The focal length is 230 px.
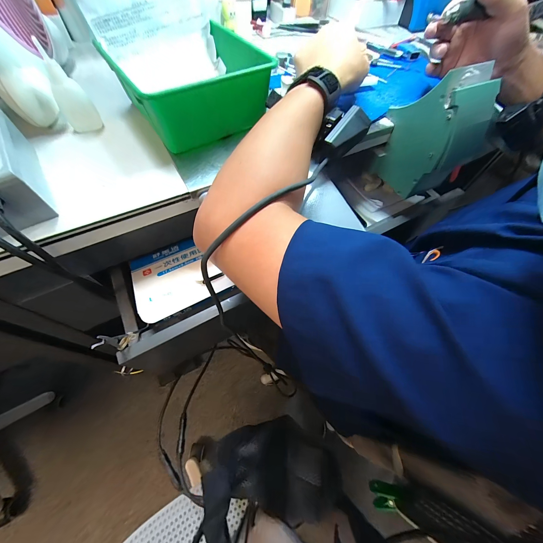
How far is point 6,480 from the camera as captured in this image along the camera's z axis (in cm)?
70.0

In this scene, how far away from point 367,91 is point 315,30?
0.915 ft

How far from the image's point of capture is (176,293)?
0.27 metres

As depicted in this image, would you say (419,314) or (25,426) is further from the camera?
(25,426)

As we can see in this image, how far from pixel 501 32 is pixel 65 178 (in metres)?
0.57

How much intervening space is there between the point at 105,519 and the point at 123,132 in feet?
3.43

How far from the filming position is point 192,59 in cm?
33.7

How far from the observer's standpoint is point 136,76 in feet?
1.01

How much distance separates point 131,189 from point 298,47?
53.6 centimetres

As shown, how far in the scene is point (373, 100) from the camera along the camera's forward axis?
1.159 ft

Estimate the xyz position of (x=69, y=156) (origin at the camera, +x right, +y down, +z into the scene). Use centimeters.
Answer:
(-24.5, -14.0, 27.7)

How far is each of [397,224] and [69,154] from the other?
18.21 inches

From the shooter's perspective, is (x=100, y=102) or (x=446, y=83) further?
(x=100, y=102)

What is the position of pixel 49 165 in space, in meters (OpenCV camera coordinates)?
(-0.266, -0.127, 0.272)

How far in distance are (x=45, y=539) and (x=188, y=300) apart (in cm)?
99.3

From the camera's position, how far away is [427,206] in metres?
0.38

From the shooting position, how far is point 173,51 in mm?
318

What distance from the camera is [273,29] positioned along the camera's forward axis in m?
0.48

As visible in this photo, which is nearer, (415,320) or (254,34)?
(415,320)

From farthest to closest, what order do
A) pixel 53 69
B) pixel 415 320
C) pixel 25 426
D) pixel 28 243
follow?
pixel 25 426 → pixel 53 69 → pixel 28 243 → pixel 415 320

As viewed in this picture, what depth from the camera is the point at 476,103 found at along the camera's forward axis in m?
0.27

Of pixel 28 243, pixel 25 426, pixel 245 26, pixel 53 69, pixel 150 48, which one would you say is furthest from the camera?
pixel 25 426

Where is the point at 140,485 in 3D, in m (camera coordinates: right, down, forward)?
(-0.406, 0.666, 0.709)
